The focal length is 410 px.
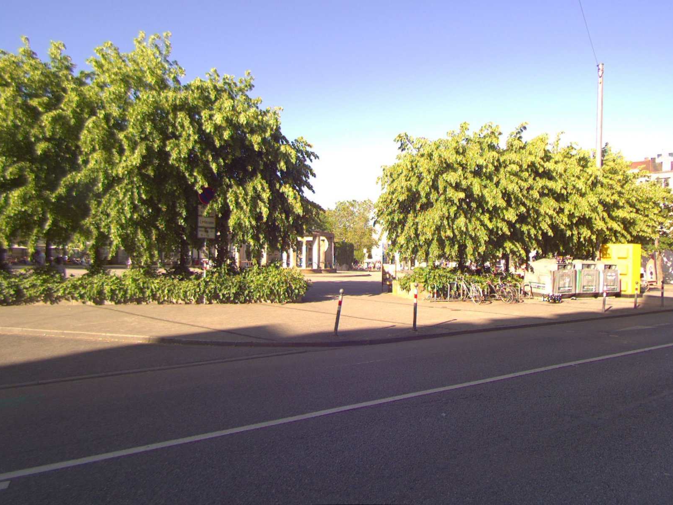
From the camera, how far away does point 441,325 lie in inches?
384

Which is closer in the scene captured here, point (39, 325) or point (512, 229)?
point (39, 325)

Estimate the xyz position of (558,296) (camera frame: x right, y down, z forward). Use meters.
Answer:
(8.98, 1.73, 16.25)

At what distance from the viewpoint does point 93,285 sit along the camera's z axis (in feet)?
42.3

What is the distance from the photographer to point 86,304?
12463mm

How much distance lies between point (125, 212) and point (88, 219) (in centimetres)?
153

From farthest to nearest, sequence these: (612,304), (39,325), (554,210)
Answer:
(554,210)
(612,304)
(39,325)

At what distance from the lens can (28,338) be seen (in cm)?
826

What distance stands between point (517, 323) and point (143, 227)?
11.1 metres

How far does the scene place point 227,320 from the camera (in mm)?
10068

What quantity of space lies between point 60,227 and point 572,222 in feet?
65.2

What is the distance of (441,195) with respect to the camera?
50.6ft

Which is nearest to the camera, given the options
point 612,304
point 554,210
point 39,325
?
point 39,325

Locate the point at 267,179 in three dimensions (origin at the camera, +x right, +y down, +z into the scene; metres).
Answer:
(-2.32, -2.37, 14.26)

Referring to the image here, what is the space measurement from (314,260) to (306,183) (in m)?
20.0

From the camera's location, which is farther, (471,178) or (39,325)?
(471,178)

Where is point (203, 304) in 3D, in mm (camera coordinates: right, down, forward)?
(-4113, 1538, 13104)

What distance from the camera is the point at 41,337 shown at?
8.36m

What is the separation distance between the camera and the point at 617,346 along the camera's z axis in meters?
7.35

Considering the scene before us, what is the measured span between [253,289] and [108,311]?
14.0 feet

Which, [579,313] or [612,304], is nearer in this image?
[579,313]

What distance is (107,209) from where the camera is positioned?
12.0 m

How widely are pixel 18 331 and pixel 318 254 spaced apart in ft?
108
